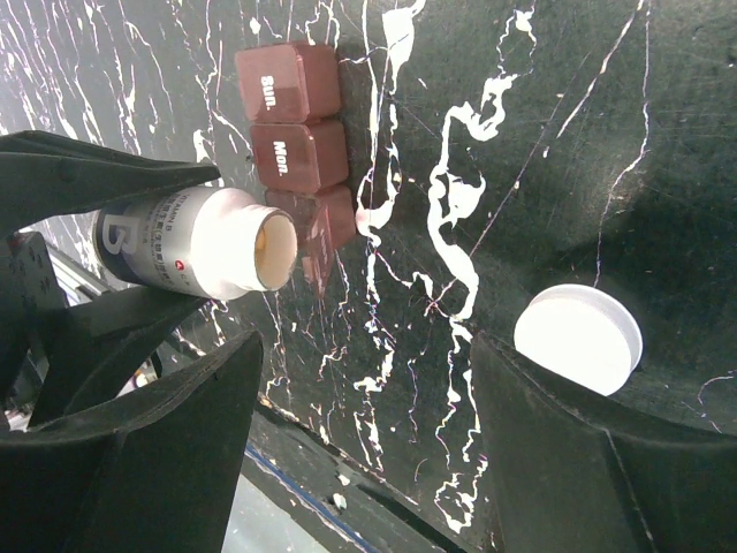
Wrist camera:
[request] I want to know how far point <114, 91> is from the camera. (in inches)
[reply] 12in
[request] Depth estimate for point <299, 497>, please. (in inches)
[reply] 16in
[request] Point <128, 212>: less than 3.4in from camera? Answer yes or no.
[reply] no
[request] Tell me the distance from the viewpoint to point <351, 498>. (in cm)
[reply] 34cm
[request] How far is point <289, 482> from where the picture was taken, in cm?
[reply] 40cm
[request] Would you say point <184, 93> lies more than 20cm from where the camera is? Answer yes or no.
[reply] yes
